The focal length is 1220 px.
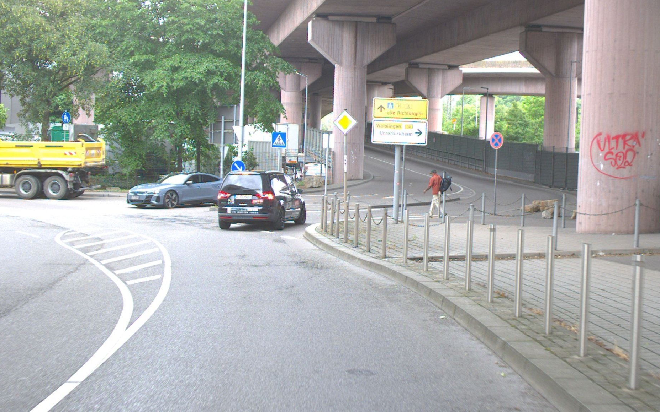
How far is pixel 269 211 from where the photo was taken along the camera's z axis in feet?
113

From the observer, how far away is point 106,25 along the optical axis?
2456 inches

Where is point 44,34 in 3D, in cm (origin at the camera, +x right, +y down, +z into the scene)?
(-1398, -834, 5974)

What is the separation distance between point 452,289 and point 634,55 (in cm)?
1373

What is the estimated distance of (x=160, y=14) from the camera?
61.6 m

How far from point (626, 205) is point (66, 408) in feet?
70.6

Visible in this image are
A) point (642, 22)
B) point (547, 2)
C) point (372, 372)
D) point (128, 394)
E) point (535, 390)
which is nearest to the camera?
point (128, 394)

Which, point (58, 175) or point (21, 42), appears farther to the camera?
point (21, 42)

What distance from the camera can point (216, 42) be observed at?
68389 millimetres

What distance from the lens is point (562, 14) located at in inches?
2834

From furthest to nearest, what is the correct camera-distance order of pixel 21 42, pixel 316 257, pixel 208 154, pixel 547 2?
pixel 547 2, pixel 208 154, pixel 21 42, pixel 316 257

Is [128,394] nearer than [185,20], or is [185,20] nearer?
[128,394]

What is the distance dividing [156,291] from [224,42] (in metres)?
45.5

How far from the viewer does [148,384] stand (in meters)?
9.20

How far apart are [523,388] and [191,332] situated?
13.9 feet

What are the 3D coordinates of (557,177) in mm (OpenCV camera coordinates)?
(13991, -1753, 74871)

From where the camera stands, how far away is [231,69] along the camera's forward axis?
199ft

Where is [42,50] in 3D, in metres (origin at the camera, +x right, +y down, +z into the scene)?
(-14.31, -7.69, 60.66)

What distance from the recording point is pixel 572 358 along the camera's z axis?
394 inches

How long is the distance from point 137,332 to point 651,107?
60.0 ft

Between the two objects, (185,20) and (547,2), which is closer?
(185,20)

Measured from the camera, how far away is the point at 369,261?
2204cm

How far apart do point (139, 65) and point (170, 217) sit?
23844 millimetres
